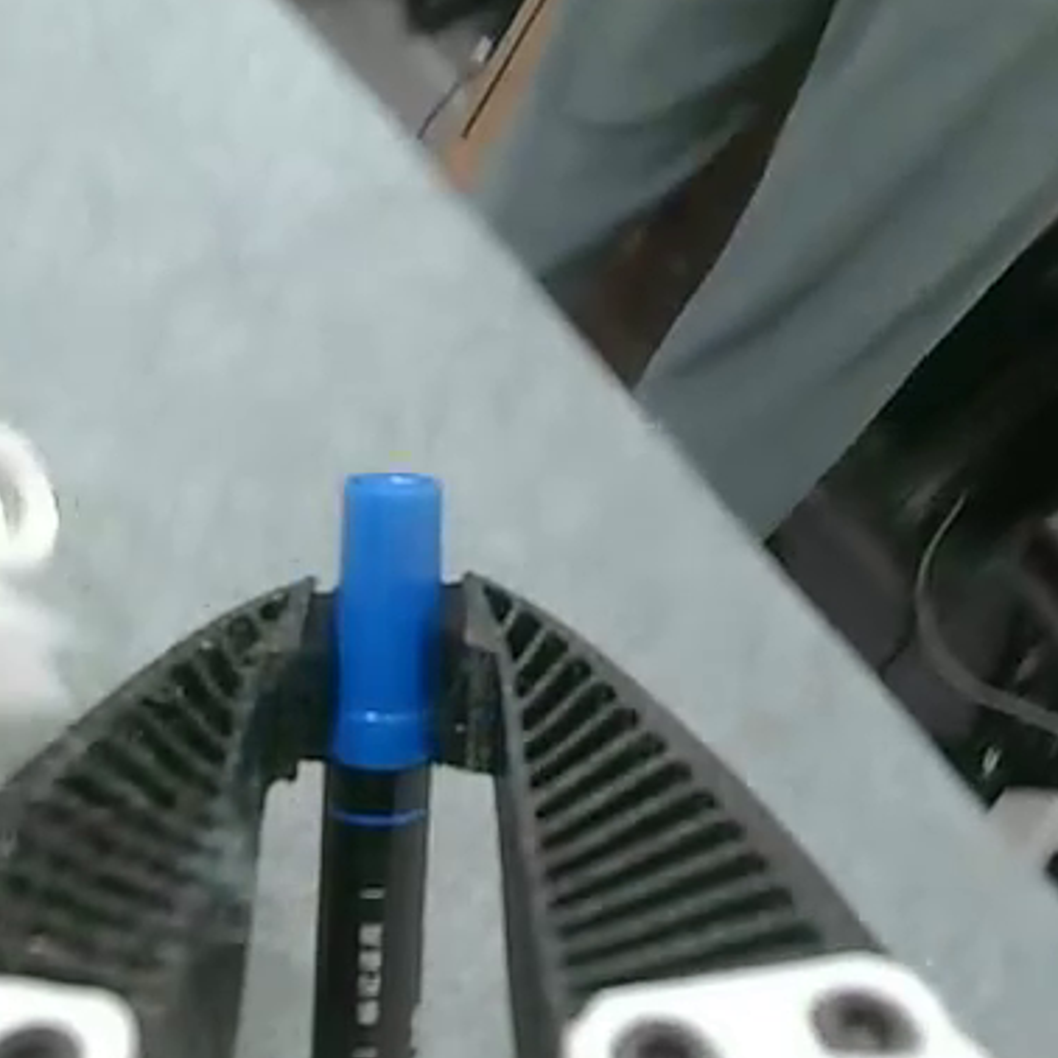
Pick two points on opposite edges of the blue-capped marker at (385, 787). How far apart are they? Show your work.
Actual size ≈ 1.1 cm
Edges: (324, 784), (428, 790)
Size in pixels = √((428 − 324)² + (790 − 784)²) = 104 px
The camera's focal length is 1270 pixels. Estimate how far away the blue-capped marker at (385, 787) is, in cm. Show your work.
Depth = focal length × actual size ÷ size in pixels = 1270 × 1.1 ÷ 104 = 13.4 cm
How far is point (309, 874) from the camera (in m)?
0.400
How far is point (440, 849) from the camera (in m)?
0.423
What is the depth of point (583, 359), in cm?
59.1
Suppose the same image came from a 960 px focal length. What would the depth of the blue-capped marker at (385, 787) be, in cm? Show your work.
Depth = focal length × actual size ÷ size in pixels = 960 × 1.1 ÷ 104 = 10.2 cm
